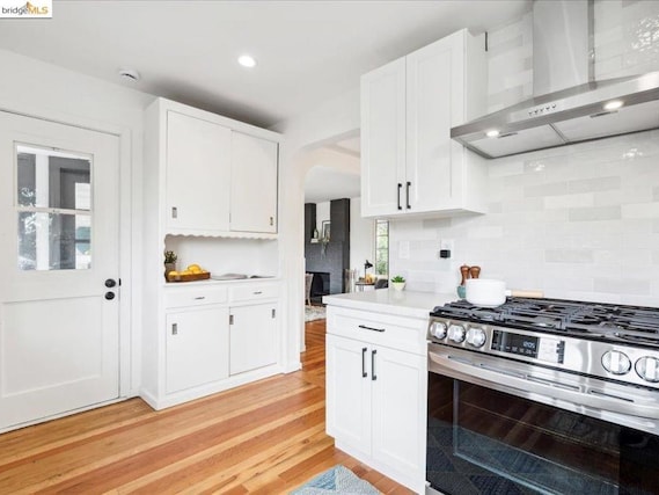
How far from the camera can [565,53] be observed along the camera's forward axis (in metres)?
1.67

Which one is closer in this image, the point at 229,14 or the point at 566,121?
the point at 566,121

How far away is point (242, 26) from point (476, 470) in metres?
2.61

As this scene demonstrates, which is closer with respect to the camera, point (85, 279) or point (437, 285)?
point (437, 285)

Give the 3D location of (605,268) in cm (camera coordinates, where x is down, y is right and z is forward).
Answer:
(10, 135, 166)

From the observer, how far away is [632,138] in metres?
1.58

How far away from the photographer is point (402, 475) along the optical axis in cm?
176

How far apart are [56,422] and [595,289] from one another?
3.54m

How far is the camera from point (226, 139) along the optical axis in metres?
3.16

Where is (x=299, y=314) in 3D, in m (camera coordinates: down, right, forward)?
(0.73, -0.32, 3.79)

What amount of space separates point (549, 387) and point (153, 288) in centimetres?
272

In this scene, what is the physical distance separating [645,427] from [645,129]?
129cm

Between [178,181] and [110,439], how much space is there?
1.87m

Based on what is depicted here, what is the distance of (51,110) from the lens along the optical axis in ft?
8.59

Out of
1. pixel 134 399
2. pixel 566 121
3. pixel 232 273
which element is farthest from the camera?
pixel 232 273

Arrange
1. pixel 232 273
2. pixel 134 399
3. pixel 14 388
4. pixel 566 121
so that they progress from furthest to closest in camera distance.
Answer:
pixel 232 273
pixel 134 399
pixel 14 388
pixel 566 121

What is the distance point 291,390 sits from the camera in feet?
10.1

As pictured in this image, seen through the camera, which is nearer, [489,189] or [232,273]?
[489,189]

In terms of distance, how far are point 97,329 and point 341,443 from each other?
2.10m

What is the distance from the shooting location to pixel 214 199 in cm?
308

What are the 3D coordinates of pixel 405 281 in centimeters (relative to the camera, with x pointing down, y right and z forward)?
(24, 55, 248)

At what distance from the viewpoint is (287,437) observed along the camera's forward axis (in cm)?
227

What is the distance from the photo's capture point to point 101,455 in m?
2.13
